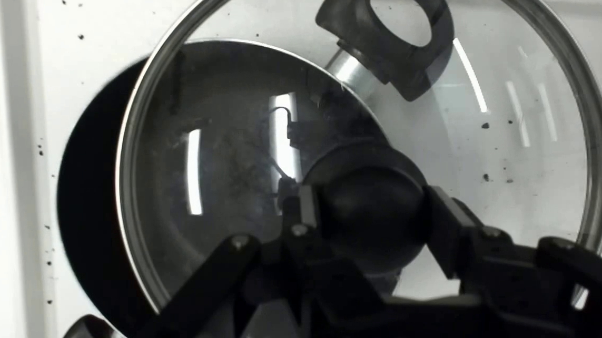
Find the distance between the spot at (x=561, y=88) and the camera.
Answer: 32.8 centimeters
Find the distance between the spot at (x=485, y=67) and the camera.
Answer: 33.0 centimeters
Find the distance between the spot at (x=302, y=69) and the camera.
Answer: 20.3 centimeters
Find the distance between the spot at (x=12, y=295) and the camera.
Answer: 40.2 centimeters
